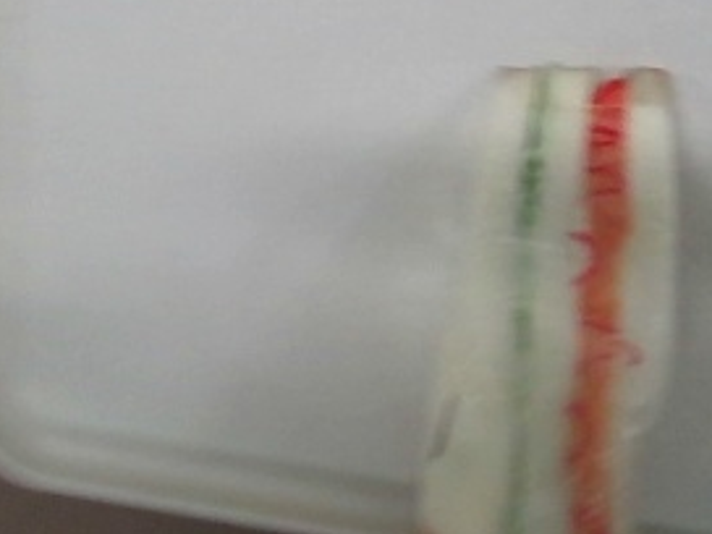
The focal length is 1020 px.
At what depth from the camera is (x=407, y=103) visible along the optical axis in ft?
0.969

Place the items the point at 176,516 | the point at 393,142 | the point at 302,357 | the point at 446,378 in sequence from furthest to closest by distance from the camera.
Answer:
the point at 176,516, the point at 302,357, the point at 393,142, the point at 446,378

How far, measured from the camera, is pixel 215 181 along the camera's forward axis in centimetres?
31.2

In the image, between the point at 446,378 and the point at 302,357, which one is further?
the point at 302,357

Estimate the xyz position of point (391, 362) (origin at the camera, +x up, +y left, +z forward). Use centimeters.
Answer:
(-3.0, -1.1, 32.2)

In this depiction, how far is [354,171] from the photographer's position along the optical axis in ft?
0.998

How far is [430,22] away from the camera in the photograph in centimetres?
28.7

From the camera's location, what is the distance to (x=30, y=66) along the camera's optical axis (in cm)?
30.9

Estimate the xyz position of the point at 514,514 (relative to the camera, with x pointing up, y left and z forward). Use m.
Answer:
(-0.062, -0.040, 0.256)

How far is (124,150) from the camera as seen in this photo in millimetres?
313

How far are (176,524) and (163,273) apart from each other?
0.091 meters

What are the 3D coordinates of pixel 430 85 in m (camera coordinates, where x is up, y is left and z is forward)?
(0.053, -0.022, 0.293)

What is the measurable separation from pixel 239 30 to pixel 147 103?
37 millimetres

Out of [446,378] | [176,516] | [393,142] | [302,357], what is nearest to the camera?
[446,378]

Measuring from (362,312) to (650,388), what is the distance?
0.096 meters

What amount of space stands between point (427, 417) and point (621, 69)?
123 mm

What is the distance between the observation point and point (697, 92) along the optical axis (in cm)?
28.2

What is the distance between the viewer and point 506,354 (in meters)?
0.263

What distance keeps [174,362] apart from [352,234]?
0.075 m

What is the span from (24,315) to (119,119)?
0.076m

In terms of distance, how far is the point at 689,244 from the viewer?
0.296 metres

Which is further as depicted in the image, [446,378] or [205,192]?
[205,192]

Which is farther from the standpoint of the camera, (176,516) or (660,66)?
(176,516)
